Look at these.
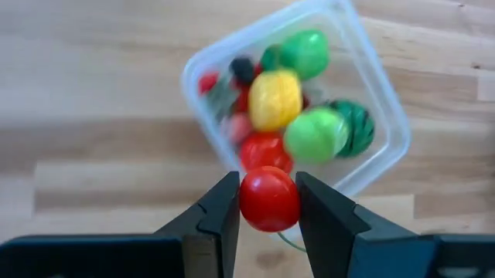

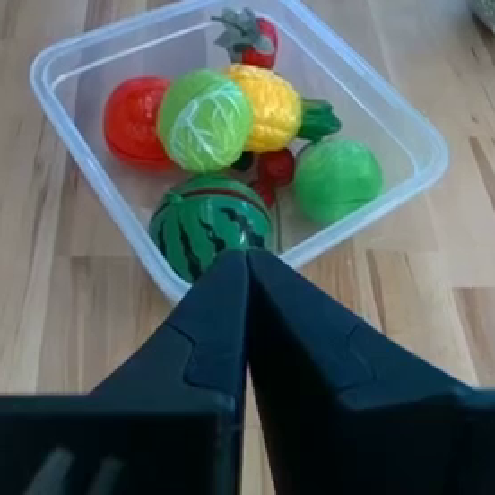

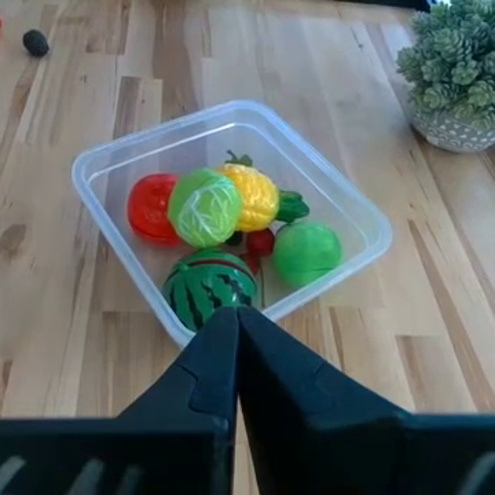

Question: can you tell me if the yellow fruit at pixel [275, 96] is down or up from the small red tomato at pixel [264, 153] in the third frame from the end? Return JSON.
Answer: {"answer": "up"}

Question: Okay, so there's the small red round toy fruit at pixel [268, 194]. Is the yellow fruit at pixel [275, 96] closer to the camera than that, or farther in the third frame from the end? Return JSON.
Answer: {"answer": "farther"}

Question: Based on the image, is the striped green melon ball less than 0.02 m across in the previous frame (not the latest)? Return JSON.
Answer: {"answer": false}

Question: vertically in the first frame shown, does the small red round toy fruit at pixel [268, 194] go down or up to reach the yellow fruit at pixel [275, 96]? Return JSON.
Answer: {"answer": "up"}

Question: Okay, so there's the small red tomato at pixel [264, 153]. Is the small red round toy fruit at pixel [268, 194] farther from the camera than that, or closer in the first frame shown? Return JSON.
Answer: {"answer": "closer"}

